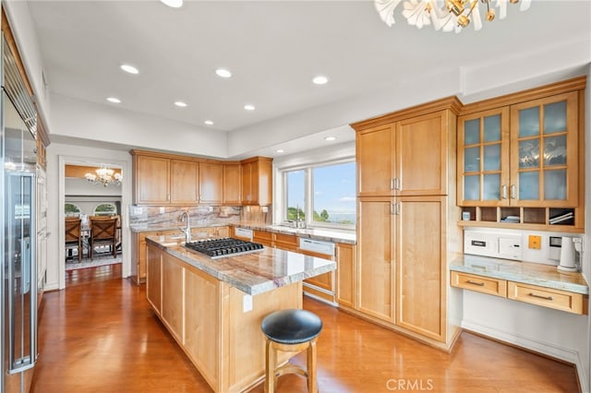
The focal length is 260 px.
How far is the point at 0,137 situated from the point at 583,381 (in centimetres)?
382

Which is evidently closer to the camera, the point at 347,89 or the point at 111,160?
the point at 347,89

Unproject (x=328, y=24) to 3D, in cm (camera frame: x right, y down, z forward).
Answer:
(23, -123, 187)

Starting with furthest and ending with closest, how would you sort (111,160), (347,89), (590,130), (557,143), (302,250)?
(111,160) > (302,250) > (347,89) > (557,143) > (590,130)

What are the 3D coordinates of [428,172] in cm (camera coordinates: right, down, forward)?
(128, -23, 253)

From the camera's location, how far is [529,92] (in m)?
2.25

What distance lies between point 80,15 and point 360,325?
3661 mm

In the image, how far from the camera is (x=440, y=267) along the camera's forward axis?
8.03 ft

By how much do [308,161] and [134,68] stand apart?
9.20ft

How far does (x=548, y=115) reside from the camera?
2223mm

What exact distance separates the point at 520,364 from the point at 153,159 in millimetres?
5419

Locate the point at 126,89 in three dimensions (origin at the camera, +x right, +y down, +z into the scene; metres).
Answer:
(-1.98, -1.26, 3.06)

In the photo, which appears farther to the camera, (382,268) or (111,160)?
(111,160)

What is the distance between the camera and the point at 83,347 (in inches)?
95.7

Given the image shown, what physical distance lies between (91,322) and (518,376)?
162 inches

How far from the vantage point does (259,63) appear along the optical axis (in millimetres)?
2428

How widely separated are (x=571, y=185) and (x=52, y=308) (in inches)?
220

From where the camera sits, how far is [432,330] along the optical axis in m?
2.46

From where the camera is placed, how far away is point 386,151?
2.82 meters

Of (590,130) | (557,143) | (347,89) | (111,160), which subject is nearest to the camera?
(590,130)

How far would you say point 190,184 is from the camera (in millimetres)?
5066

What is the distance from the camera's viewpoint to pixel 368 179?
2.98 m

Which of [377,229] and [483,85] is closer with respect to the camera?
[483,85]
